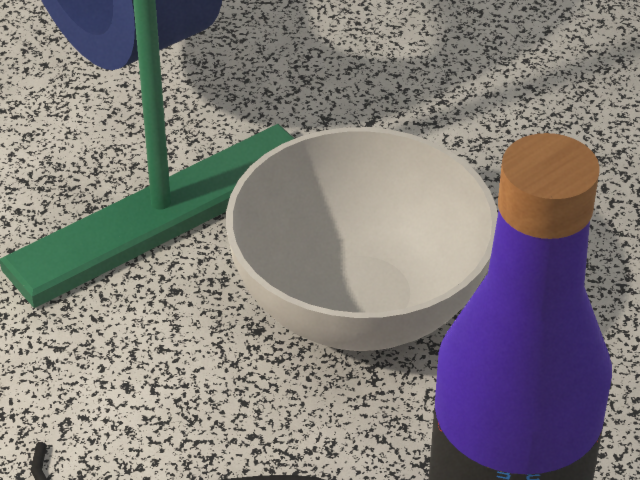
Query: The bowl near (361,236) is how far from the camera?
[A] 353.7 cm [B] 84.5 cm [C] 172.9 cm
Result: B
Query: ok so the spot at (69,201) and the bottle near (528,333), which one is further away from the camera in this shot
[A] the spot at (69,201) [B] the bottle near (528,333)
Result: A
Query: Depth to the spot at (496,461), please.
[A] 60.8 cm [B] 28.7 cm
Result: A
Query: Work out how far the bowl near (361,236) is from the bottle near (528,333).
[A] 88.6 cm [B] 27.3 cm [C] 49.2 cm [D] 159.6 cm
Result: B
Query: how far is the spot at (427,416) from the spot at (118,60) in real life
[A] 31.7 cm [B] 46.4 cm [C] 14.8 cm [D] 21.7 cm
Result: D
Query: How far back from the lens is the spot at (118,60)?
[A] 52.6 cm [B] 82.1 cm [C] 128.0 cm [D] 33.7 cm
Result: B
